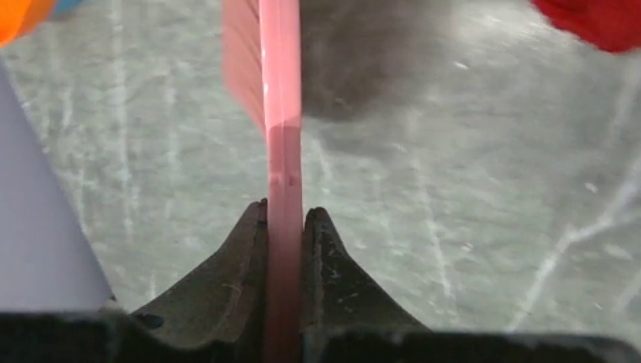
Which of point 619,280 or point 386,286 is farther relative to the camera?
point 386,286

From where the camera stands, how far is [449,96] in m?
0.211

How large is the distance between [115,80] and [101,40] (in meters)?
0.023

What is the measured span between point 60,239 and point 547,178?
39.2cm

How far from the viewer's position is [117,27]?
0.284 m

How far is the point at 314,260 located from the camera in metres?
0.104

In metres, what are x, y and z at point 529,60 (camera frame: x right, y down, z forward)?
(0.070, -0.041, 0.189)

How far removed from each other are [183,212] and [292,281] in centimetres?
26.8

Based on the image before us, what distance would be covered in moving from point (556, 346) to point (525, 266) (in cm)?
22.0

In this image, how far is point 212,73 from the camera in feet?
0.881

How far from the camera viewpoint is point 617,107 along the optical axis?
0.183 meters

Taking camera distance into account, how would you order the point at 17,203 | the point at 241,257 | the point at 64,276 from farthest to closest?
1. the point at 64,276
2. the point at 17,203
3. the point at 241,257

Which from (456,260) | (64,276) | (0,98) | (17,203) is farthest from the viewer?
(64,276)

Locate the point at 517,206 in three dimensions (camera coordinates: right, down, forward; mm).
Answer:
(77, 9, 224)

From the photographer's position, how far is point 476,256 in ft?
0.821

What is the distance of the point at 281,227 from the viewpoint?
0.380ft

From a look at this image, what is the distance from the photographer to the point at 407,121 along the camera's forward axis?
0.228 m

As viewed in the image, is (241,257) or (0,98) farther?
(0,98)

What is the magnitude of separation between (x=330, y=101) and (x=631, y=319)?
0.488ft

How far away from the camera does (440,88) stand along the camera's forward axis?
211 mm

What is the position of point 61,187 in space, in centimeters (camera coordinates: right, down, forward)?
(-20.5, 0.4, 45.2)

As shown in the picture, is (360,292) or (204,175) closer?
(360,292)

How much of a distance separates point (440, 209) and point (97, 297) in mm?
373
